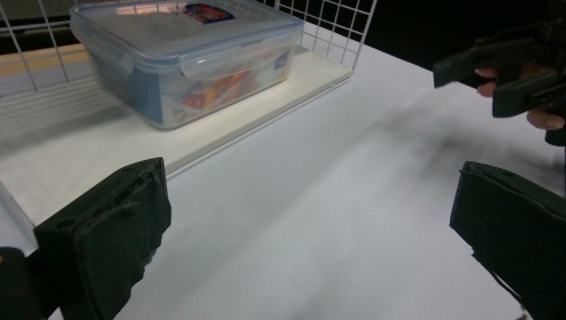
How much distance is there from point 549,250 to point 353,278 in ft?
0.45

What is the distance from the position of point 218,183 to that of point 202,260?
6.8 centimetres

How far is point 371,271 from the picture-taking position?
0.19 m

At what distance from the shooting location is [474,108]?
16.29 inches

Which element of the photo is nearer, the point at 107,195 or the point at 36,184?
the point at 107,195

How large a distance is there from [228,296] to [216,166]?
112 mm

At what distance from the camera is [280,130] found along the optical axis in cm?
30.1

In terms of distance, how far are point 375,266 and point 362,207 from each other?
0.05 meters

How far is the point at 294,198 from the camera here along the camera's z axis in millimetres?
233

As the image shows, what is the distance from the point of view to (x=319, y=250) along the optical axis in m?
0.20

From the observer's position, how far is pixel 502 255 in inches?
2.89

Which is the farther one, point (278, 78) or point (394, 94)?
point (394, 94)

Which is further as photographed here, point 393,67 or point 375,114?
point 393,67

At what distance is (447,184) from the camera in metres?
0.28

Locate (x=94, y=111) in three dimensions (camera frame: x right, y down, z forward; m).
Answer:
(-0.170, -0.044, 0.259)

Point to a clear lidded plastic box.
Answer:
(186, 60)

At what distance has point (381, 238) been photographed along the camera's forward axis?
0.22m

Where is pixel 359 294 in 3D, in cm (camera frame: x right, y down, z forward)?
(4.8, 8.4, 18.0)
